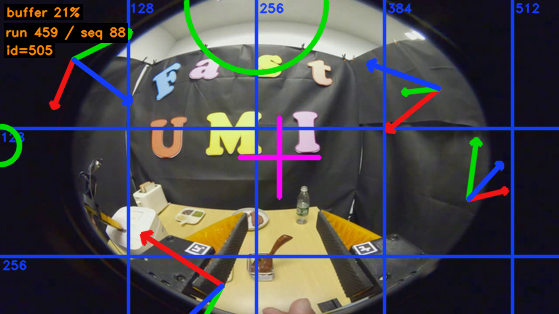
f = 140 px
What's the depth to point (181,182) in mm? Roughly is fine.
777
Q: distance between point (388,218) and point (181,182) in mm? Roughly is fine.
1420
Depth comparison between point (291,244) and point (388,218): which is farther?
point (388,218)
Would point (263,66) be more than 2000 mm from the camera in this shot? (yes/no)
no
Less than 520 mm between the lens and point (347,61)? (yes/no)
no
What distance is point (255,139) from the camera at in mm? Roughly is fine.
887
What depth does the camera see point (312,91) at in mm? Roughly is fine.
928
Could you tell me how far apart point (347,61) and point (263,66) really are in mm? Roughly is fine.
863
